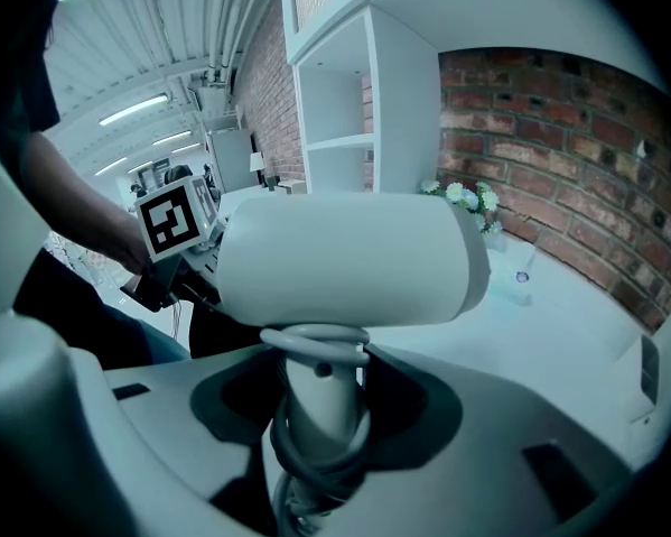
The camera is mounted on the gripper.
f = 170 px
Operator: What's the z-distance of the white hair dryer at (342,260) from the camera, in inches? Number only.
Robot: 2.4
Operator: What's the camera depth reading for the point at (262,357), in inches? Number only.
Robot: 2.6
Operator: Out of the point at (267,203) and the point at (269,112), which is closer in?
Robot: point at (267,203)
Operator: Which has the larger distance to the camera, the point at (308,269) or the point at (266,114)?
Robot: point at (266,114)
Operator: Is the gap between the camera and the point at (356,364) smaller than 1 inch? Write 1 for yes and 0 for no.
Robot: 0
Operator: What's the as-the-crow-flies distance from the white hair dryer at (342,260) to the point at (266,114), in inches? Number only.
Robot: 78.6
Operator: what depth is the point at (244,228) at
In inches, please. Number only.
Robot: 2.5
